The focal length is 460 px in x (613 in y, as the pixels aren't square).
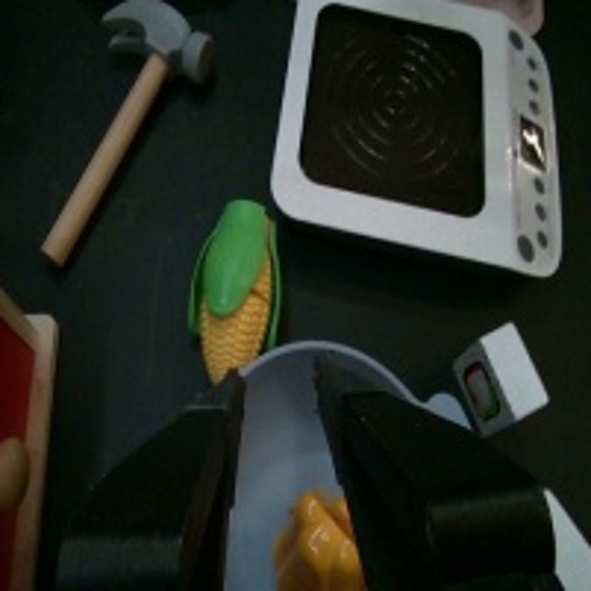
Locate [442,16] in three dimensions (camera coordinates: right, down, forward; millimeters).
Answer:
(92, -132, 296)

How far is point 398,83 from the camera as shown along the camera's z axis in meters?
0.285

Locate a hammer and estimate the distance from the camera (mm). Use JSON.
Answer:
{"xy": [124, 116], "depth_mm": 286}

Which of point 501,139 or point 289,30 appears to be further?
point 289,30

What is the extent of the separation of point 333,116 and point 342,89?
1.6cm

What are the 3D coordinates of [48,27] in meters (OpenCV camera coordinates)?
(-0.177, -0.144, 0.323)

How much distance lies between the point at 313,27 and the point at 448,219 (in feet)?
0.401

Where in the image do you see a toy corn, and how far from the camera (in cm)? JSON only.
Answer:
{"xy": [233, 286], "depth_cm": 22.7}

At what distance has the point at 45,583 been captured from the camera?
8.64 inches

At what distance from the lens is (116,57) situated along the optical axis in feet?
1.047

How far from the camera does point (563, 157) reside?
322 mm

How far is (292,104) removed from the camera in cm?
27.2

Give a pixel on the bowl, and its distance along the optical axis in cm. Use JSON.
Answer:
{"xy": [283, 439], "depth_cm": 23.7}

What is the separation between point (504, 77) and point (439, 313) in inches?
4.43

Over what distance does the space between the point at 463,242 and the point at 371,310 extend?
0.190 feet

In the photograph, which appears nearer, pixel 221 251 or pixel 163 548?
pixel 163 548

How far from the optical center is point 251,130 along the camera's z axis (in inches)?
12.17

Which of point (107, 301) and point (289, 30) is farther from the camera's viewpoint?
point (289, 30)

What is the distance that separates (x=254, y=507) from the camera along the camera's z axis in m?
0.231

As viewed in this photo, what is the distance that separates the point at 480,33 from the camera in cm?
29.4
